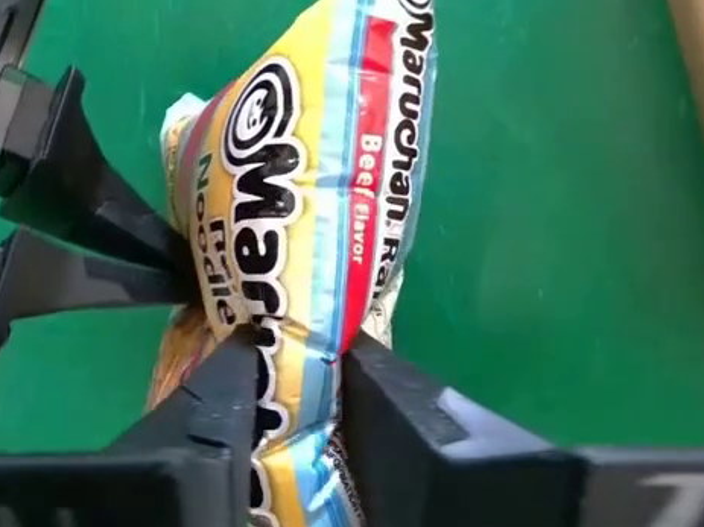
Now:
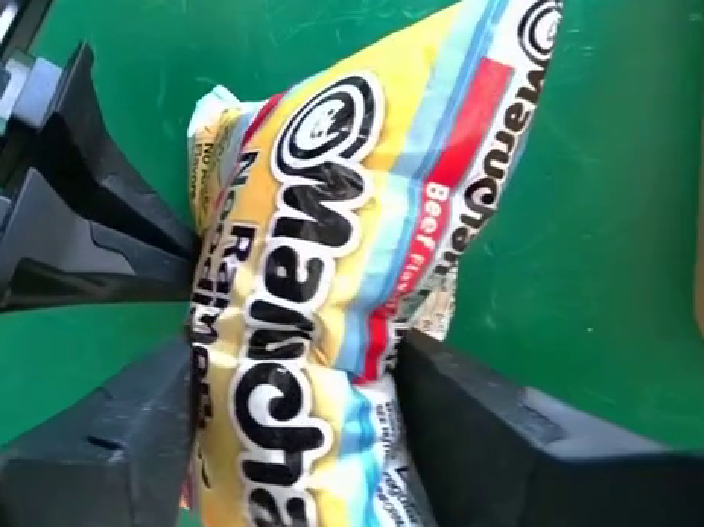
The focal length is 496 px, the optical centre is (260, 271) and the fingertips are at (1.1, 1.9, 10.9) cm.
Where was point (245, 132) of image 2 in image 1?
[199, 134]
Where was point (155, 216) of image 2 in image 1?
[150, 236]
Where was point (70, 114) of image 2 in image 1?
[61, 153]
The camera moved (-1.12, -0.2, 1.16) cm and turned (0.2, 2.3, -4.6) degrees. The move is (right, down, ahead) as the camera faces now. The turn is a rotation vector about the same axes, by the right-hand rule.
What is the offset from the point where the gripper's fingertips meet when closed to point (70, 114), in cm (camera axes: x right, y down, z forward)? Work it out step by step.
Same point in image 1: (61, 153)
Lens distortion: small
With the camera's turn undone = (61, 153) rotated by (-0.2, -2.3, 4.6) degrees = (48, 136)
Shift in x = 48 − 70 = -22 px
Pixels from centre = 48 − 260 = -212 px
Depth = (focal length × move right − pixels from centre × move ahead) ÷ shift = (496 × (-1.12) − (-212) × 1.16) ÷ (-22) = (-555.52 − (-245.92)) ÷ (-22) = -309.6 ÷ (-22) = 14.1 cm
Right of the camera = (x − centre x) × depth ÷ focal length = (70 − 260) × 14.1 ÷ 496 = -5.4 cm
Down from the camera = (y − centre y) × depth ÷ focal length = (114 − 271) × 14.1 ÷ 496 = -4.5 cm
From the fingertips = (right, down, depth) − fingertips = (-5.4, -4.5, 14.1) − (1.1, 1.9, 10.9) = (-6.5, -6.4, 3.2) cm
Between the fingers? no
